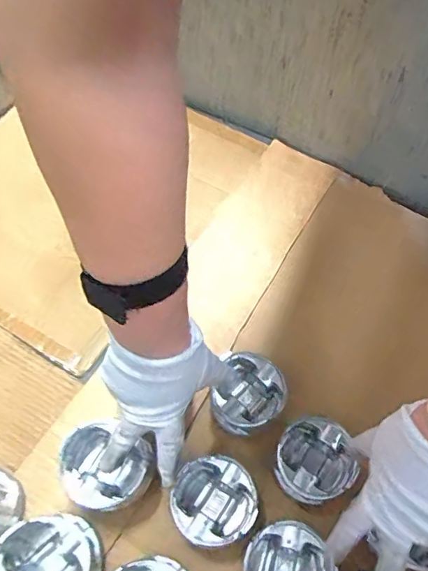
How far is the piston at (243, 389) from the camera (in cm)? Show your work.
Endpoints: (246, 351), (246, 435)
Physical size ≈ 9.7 cm
Size in pixels = 435 - 351 = 84 px
Focal length ≈ 470 px
Depth = focal length × physical size / size in pixels = 470 × 9.7 / 84 = 54.3 cm
